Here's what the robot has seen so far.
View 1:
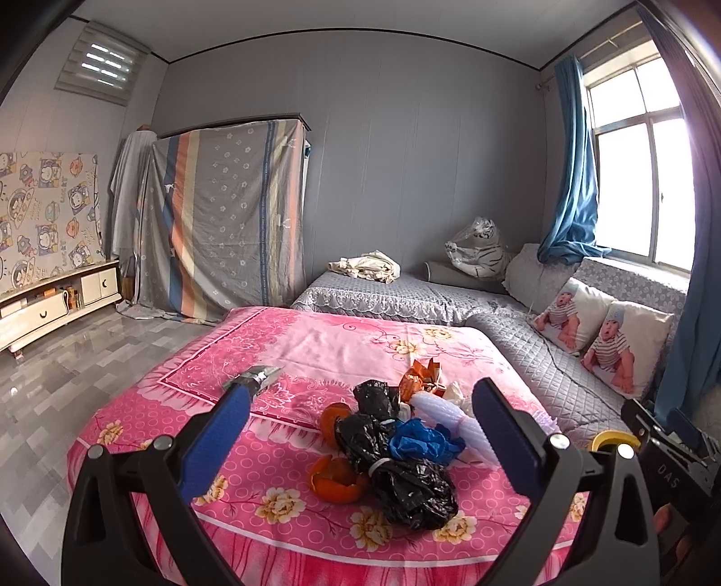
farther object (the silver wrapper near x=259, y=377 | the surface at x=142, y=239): the surface at x=142, y=239
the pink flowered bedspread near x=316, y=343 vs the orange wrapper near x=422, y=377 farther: the pink flowered bedspread
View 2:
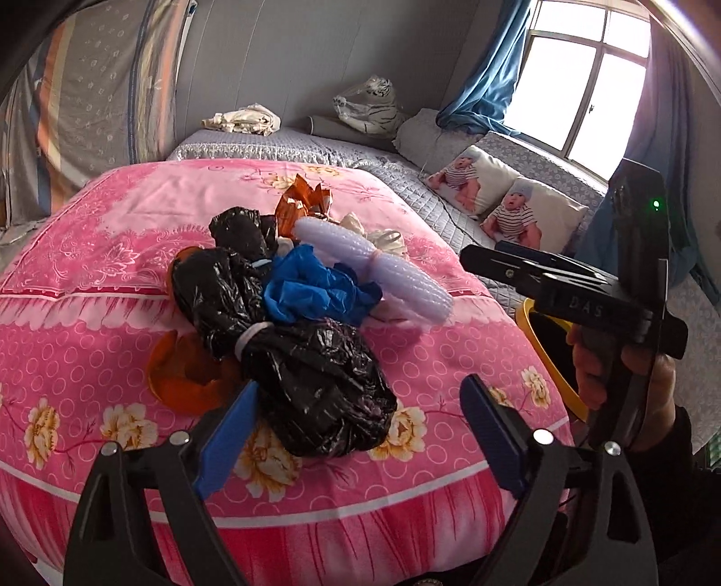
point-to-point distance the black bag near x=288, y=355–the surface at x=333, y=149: 1.64 m
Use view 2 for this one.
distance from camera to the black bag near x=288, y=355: 0.13 m
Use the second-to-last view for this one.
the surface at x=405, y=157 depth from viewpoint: 2.20 m
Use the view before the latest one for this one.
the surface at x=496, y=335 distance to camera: 1.15 m
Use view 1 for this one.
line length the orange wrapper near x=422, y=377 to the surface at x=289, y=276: 1.78 m
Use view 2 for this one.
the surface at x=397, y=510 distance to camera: 0.12 m
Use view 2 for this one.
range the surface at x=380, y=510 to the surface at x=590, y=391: 0.17 m
